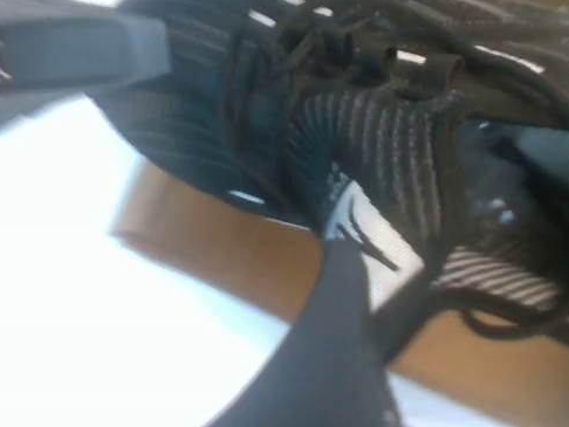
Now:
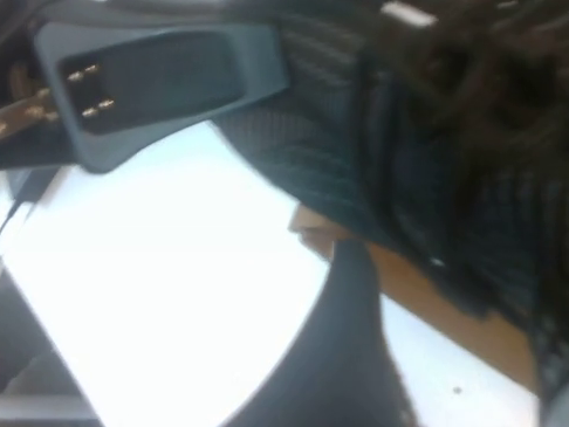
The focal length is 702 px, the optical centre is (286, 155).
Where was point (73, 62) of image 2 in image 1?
out of view
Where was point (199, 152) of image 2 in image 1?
out of view
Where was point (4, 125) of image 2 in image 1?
out of view
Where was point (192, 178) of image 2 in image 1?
out of view
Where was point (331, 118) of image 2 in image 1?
[202, 97]
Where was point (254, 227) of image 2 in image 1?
[38, 260]
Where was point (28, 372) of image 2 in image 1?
out of view
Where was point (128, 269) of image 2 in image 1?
out of view
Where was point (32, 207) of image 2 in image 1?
out of view
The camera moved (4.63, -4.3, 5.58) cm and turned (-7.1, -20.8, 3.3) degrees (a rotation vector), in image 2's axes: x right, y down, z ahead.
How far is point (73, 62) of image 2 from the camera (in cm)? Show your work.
Match in image 1: out of view, so can't triangulate
Estimated depth ≈ 20.2 cm
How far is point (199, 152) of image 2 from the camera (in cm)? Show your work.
Match in image 1: out of view, so can't triangulate
Estimated depth ≈ 64.9 cm
